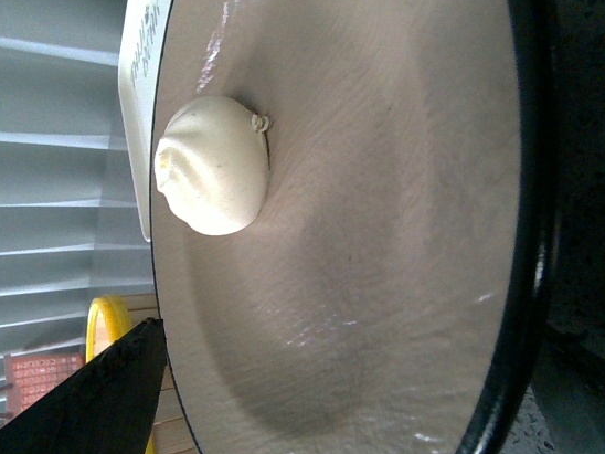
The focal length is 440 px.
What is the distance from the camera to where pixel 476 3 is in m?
0.068

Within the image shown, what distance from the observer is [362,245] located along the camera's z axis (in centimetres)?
12.7

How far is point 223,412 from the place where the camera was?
17.6 cm

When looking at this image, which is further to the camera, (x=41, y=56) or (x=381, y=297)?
(x=41, y=56)

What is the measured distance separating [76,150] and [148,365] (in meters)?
0.780

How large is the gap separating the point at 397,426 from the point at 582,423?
0.034 metres

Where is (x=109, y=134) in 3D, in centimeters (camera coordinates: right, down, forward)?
(-31.1, -15.0, 70.4)

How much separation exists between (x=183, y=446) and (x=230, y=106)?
194mm

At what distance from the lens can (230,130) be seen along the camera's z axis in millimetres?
169

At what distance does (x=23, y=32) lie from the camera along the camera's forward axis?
0.543 metres

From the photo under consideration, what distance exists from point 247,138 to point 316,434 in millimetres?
108

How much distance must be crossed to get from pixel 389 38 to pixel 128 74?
509 mm

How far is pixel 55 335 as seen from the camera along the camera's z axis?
3.853 ft

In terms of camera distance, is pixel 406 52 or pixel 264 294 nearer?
pixel 406 52

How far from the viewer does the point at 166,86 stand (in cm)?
22.4

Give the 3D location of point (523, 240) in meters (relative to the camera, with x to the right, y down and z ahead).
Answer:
(0.029, 0.002, 0.057)

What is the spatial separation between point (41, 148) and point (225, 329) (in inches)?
27.17

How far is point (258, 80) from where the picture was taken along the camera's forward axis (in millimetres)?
183

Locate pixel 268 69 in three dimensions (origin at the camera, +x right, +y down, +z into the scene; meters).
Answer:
(-0.014, -0.063, 0.177)

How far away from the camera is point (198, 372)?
198 mm

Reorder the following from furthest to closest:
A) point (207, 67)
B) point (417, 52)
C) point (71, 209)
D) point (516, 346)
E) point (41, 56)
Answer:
point (71, 209) > point (41, 56) > point (207, 67) > point (417, 52) > point (516, 346)

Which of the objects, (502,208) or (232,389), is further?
(232,389)

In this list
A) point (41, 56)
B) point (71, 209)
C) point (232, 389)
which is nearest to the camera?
point (232, 389)
